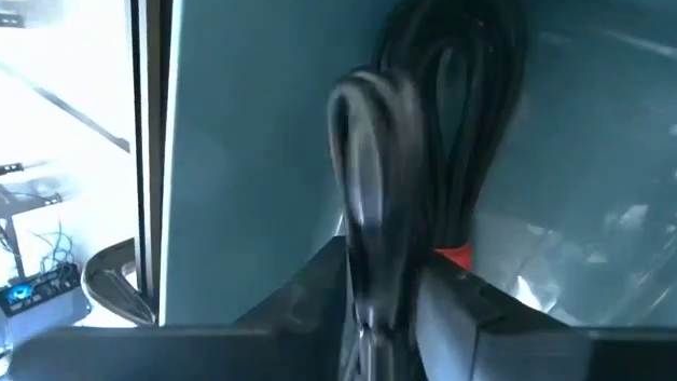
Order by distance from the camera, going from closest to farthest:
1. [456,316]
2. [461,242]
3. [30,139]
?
[456,316], [461,242], [30,139]

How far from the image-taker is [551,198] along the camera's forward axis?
11.4 centimetres

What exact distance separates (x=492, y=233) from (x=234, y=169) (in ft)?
0.308

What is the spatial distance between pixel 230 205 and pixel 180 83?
4.5 cm

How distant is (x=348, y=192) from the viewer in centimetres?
9.2

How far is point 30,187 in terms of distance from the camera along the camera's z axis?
2.642 metres

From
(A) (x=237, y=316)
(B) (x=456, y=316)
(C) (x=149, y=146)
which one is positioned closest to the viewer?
(B) (x=456, y=316)

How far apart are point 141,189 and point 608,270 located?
0.258 metres

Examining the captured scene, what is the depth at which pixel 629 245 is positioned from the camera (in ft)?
0.348

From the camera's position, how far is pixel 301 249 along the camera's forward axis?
15.8 centimetres

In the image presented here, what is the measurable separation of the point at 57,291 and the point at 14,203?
67.4cm

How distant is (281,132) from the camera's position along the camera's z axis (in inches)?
4.49

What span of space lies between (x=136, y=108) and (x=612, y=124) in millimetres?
231

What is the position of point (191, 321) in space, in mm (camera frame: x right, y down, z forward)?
(-57, 51, 135)

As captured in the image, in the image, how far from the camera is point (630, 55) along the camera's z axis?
0.305ft

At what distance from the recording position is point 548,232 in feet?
0.385

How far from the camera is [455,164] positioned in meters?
0.113

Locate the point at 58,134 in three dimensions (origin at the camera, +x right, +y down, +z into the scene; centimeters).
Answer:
(-177.0, -35.4, 221.3)

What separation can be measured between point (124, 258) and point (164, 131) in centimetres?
12.8

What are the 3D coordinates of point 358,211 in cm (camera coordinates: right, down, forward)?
(0.5, 0.5, 9.0)

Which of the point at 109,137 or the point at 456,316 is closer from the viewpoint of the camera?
the point at 456,316

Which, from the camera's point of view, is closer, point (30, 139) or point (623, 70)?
point (623, 70)

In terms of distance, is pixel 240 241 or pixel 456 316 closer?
pixel 456 316
